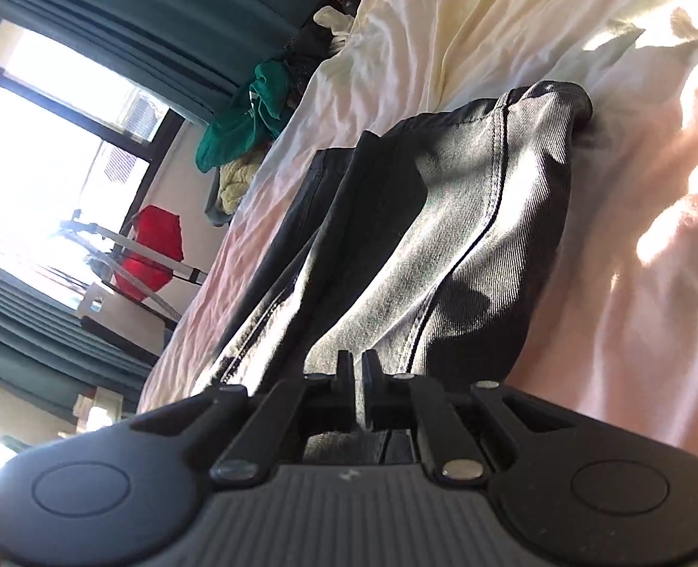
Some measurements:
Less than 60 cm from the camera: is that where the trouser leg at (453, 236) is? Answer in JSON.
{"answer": true}
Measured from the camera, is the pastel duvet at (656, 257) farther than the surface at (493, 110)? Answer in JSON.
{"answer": false}
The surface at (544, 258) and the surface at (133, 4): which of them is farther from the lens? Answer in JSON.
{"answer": "surface at (133, 4)"}
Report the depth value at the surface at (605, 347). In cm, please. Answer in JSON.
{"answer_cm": 15.3}
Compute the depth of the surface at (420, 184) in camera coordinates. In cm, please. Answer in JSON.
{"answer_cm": 30.3}
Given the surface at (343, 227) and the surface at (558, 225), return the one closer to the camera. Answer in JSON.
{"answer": "surface at (558, 225)"}
